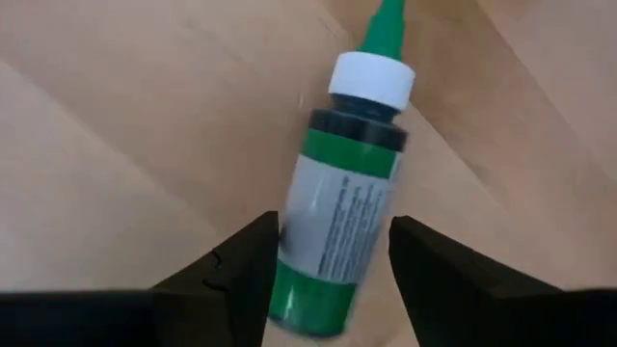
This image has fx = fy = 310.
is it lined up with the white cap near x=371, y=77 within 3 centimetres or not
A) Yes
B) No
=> B
